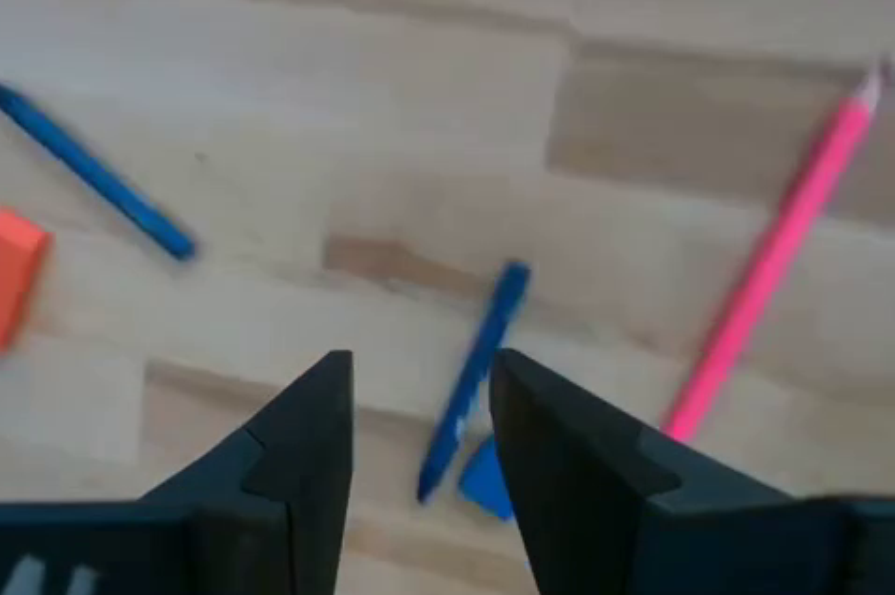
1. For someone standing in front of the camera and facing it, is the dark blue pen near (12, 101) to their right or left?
right
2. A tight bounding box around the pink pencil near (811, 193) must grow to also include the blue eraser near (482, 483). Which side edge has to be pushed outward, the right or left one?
left
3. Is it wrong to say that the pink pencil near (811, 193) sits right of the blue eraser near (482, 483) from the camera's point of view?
no
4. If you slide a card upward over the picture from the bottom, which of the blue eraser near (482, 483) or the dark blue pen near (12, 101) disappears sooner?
the blue eraser
